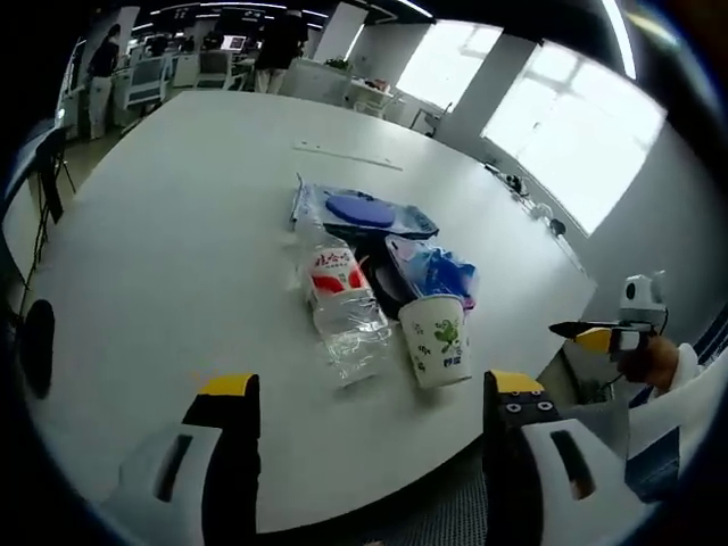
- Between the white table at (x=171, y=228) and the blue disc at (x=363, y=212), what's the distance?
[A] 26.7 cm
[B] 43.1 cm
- [A] 26.7 cm
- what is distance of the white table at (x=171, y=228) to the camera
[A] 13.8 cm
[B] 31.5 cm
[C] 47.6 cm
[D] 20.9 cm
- [D] 20.9 cm
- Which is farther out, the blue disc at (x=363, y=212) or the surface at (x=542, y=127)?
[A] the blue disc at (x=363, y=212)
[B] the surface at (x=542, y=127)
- [B] the surface at (x=542, y=127)
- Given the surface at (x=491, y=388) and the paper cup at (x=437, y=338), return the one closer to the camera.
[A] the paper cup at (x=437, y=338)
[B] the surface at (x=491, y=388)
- [B] the surface at (x=491, y=388)
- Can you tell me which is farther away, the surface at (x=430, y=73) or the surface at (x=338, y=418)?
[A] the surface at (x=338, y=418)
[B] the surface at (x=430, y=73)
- [B] the surface at (x=430, y=73)
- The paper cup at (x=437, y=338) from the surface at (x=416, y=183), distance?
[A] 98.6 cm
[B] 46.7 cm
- [B] 46.7 cm
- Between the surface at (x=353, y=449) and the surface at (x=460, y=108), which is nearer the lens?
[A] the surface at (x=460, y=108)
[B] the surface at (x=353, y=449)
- [B] the surface at (x=353, y=449)
